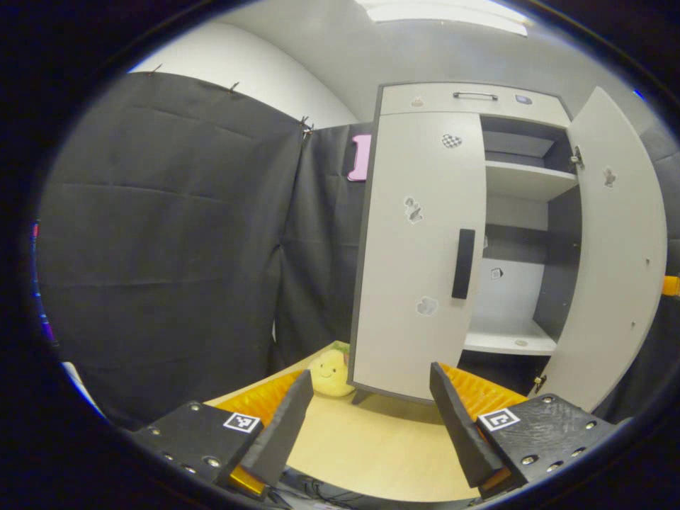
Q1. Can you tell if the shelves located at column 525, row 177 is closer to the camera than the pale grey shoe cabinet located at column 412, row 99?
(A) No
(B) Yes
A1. (B)

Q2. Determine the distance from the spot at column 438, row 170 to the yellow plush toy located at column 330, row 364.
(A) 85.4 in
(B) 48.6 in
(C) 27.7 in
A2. (C)

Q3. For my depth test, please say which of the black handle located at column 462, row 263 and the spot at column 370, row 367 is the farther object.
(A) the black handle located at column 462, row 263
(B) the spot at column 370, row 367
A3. (B)

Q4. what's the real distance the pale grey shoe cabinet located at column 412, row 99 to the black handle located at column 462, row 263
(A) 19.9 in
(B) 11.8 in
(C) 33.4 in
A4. (A)

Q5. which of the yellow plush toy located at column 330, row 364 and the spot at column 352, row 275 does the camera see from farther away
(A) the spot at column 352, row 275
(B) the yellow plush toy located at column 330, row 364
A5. (A)

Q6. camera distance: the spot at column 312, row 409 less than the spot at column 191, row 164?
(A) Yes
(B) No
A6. (A)

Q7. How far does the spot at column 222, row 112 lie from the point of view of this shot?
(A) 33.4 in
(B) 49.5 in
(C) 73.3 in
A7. (A)

